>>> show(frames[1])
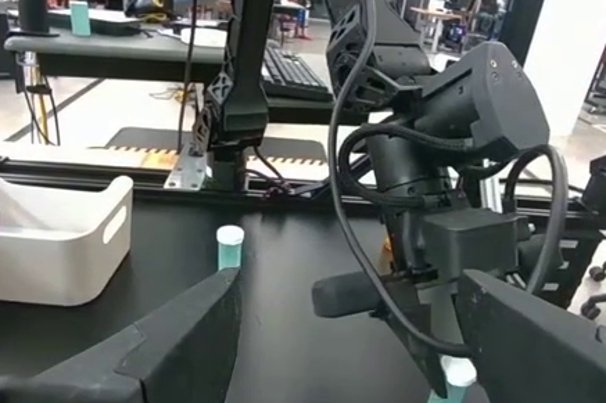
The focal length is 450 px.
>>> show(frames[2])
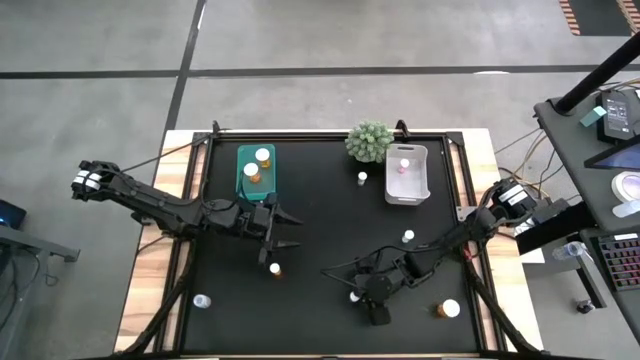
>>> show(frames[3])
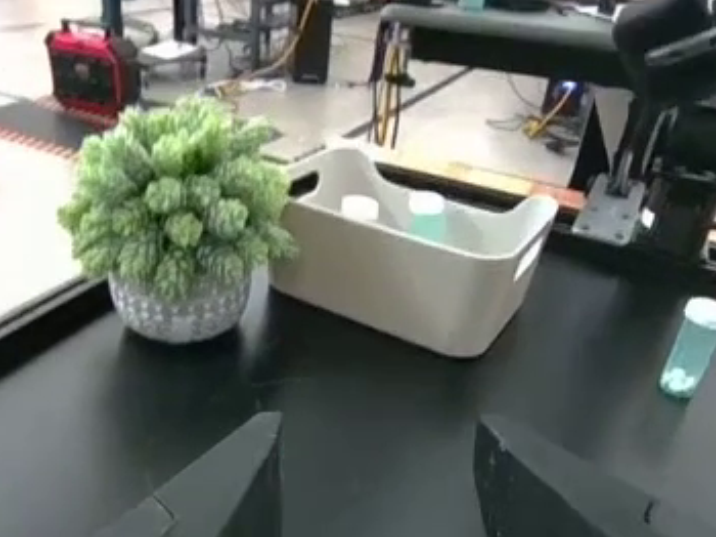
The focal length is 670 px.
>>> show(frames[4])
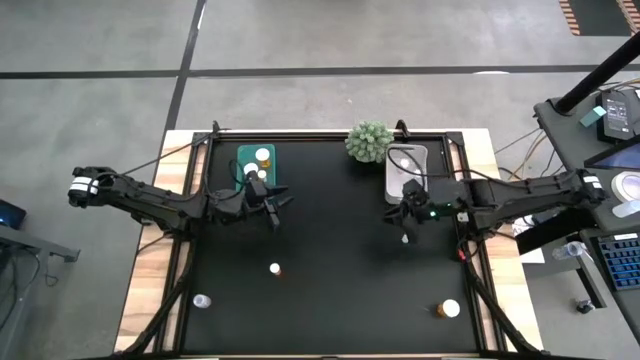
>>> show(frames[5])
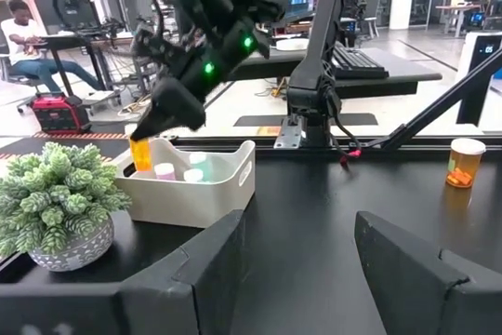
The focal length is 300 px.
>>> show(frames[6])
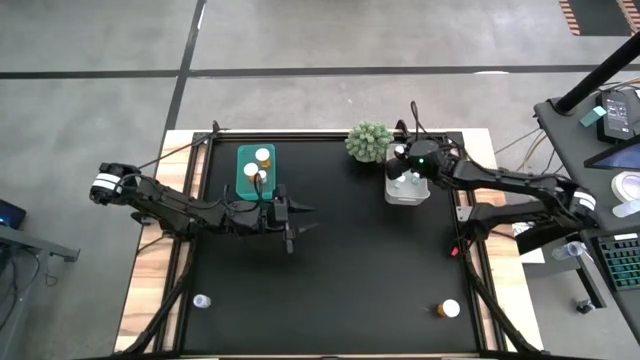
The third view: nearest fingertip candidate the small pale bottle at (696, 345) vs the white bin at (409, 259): white bin
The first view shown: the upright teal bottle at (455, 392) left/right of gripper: right
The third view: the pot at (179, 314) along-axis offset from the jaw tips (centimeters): 29.0
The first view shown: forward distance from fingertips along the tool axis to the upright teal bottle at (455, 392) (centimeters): 16.4
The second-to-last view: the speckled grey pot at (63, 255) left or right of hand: left
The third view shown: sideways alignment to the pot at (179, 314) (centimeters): 10.0 left
